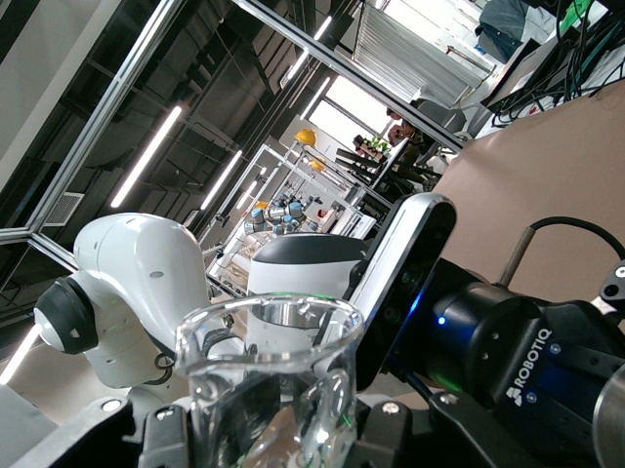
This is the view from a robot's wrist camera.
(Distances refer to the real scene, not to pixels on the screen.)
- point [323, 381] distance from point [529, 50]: 1.42 meters.
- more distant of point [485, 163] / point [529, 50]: Point [529, 50].
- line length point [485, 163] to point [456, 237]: 0.28 meters.
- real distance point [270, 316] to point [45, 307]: 0.50 meters.
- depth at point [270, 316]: 0.13 meters.
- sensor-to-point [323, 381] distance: 0.10 meters.
